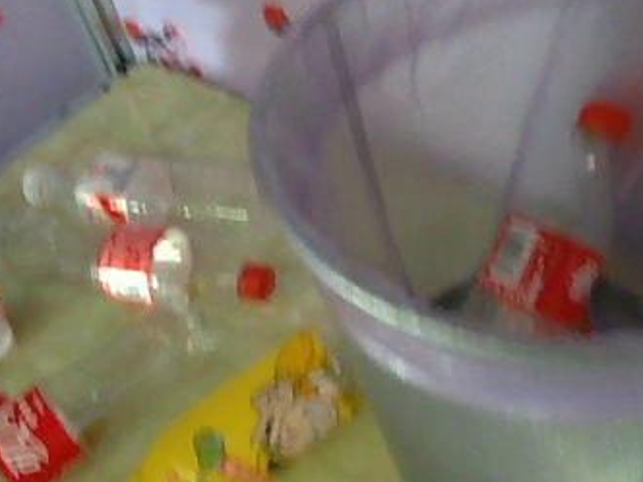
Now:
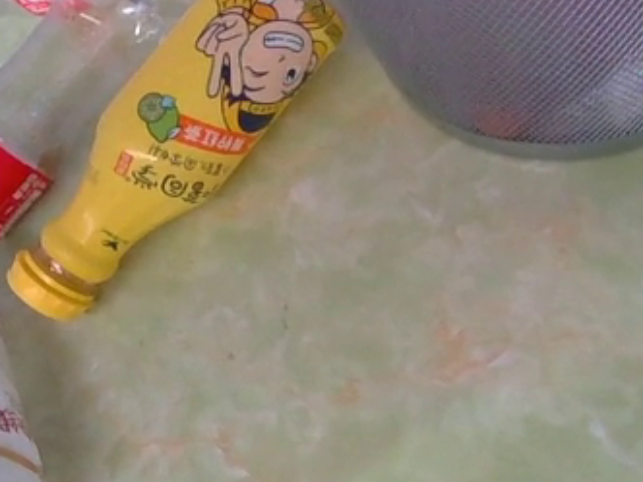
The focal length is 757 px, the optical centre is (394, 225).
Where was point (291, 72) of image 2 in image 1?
[316, 437]
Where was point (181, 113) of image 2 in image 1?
[226, 450]
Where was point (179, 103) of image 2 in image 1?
[226, 442]
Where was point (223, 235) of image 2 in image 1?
out of view
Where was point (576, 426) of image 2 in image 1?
out of view
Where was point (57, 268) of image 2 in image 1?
out of view
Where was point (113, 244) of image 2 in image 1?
out of view
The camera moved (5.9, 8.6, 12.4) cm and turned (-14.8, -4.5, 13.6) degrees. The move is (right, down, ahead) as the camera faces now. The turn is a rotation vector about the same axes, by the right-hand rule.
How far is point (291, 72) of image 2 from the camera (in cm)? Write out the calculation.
Same point in image 1: (316, 437)
Lens distortion: small
With the camera's turn undone = (316, 437) rotated by (14.8, 4.5, -13.6) degrees = (405, 242)
Disparity in y = 242 - 72 = 170 px
Pixels from centre = 242 - 225 = 17 px
Depth = (focal length * move down - pixels from centre * move ahead) / disparity = (757 * 8.6 - 17 * 12.4) / 170 = (6510.2 - 210.8) / 170 = 6299.4 / 170 = 37.1 cm
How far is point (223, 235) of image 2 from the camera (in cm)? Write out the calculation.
Same point in image 1: out of view, so can't triangulate
Depth ~ 39.2 cm
